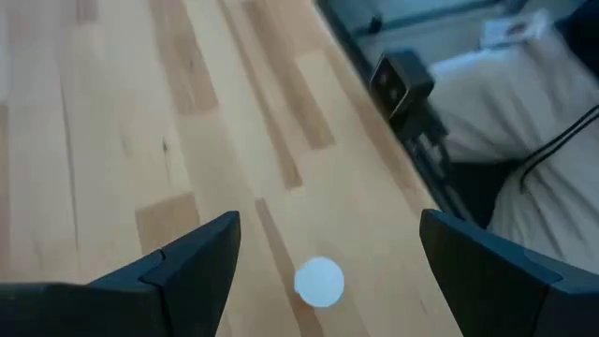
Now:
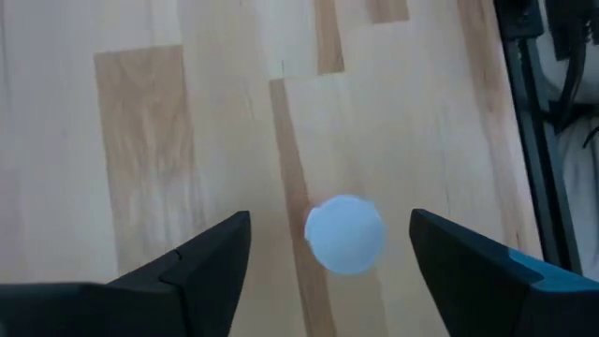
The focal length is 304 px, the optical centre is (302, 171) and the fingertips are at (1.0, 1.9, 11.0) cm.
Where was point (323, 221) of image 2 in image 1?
[304, 275]
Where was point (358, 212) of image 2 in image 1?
[325, 263]
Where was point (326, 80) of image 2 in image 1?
[291, 192]
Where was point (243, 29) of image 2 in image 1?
[232, 173]
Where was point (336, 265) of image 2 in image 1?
[318, 301]
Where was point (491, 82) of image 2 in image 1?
[402, 169]
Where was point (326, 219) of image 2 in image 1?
[306, 273]
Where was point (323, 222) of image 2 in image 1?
[304, 275]
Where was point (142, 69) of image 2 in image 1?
[168, 215]
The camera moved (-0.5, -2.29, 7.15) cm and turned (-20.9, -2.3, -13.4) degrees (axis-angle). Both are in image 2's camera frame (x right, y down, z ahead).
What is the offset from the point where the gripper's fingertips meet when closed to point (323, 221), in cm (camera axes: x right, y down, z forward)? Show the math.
Match in image 1: (304, 275)
Lens distortion: small
With the camera's turn undone = (304, 275) rotated by (20.9, 2.3, 13.4) degrees = (306, 160)
Shift in y = 160 - 221 = -61 px
Pixels from centre = 160 - 171 = -11 px
Depth = (focal length × move down - pixels from centre × move ahead) / shift = (304 × (-2.29) - (-11) × 7.15) / (-61) = (-696.16 - (-78.65)) / (-61) = -617.51 / (-61) = 10.1 cm
Right of the camera = (x - centre x) × depth / focal length = (323 - 302) × 10.1 / 304 = 0.7 cm
Down from the camera = (y - centre y) × depth / focal length = (221 - 171) × 10.1 / 304 = 1.7 cm
From the fingertips = (right, down, depth) - fingertips = (0.7, 1.7, 10.1) - (1.0, 1.9, 11.0) = (-0.3, -0.2, -0.9) cm
Between the fingers? yes
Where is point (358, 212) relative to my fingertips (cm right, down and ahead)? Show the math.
Match in image 1: (325, 263)
Lens distortion: small
With the camera's turn undone = (325, 263) rotated by (20.9, 2.3, 13.4) degrees = (328, 155)
Shift in y = 155 - 212 = -57 px
Pixels from centre = 155 - 171 = -16 px
Depth = (focal length × move down - pixels from centre × move ahead) / shift = (304 × (-2.29) - (-16) × 7.15) / (-57) = (-696.16 - (-114.4)) / (-57) = -581.76 / (-57) = 10.2 cm
Right of the camera = (x - centre x) × depth / focal length = (358 - 302) × 10.2 / 304 = 1.9 cm
Down from the camera = (y - centre y) × depth / focal length = (212 - 171) × 10.2 / 304 = 1.4 cm
From the fingertips = (right, down, depth) - fingertips = (1.9, 1.4, 10.2) - (1.0, 1.9, 11.0) = (0.9, -0.5, -0.8) cm
Between the fingers? yes
